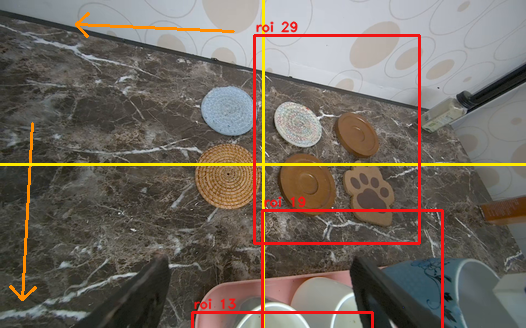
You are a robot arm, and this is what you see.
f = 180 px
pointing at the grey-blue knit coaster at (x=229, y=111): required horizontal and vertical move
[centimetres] 5.6 cm to the left; 1.5 cm up
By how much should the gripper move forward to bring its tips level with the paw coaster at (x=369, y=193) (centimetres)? 24.0 cm
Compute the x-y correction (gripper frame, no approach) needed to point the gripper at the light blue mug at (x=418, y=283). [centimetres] 16.7 cm to the right; 10.4 cm down
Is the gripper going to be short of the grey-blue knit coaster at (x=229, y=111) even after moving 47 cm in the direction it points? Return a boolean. False
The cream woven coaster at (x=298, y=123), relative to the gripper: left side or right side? Right
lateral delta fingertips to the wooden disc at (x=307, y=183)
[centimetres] 8.8 cm to the right
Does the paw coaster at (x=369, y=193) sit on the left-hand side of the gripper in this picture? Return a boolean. False
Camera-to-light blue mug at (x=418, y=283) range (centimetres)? 19.3 cm
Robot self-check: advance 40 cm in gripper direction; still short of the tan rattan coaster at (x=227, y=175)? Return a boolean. False
